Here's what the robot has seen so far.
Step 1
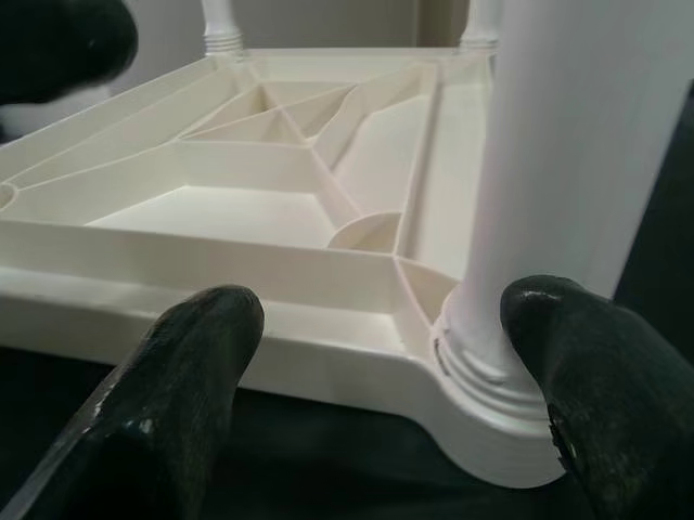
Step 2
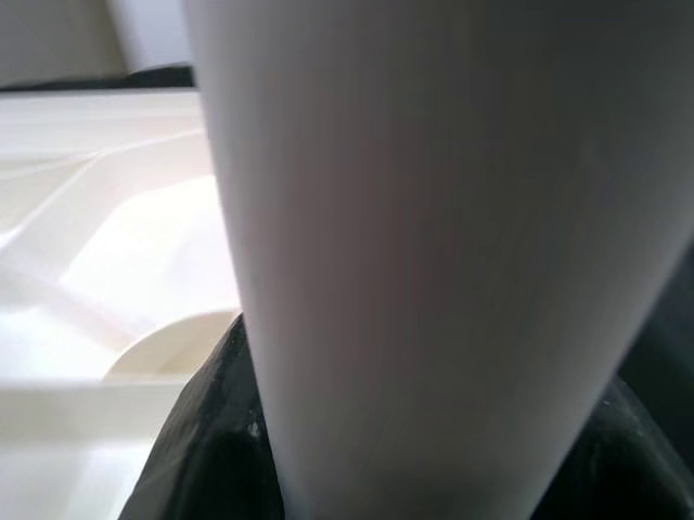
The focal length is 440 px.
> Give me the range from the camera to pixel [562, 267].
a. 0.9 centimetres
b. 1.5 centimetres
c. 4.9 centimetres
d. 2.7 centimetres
c
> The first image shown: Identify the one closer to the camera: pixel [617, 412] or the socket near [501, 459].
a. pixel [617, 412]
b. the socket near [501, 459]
a
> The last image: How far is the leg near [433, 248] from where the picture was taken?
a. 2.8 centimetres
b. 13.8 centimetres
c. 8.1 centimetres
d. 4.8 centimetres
d
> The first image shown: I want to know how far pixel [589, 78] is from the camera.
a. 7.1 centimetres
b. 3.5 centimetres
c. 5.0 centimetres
a
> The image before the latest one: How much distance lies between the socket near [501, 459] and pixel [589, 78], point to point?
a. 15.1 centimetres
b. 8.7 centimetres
b
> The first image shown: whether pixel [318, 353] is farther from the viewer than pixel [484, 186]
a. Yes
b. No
a
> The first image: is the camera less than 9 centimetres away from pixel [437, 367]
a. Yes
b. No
b
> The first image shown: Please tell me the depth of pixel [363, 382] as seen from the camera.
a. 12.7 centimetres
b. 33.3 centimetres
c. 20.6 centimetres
a
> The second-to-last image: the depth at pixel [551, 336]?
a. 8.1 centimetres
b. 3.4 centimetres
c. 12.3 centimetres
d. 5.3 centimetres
a
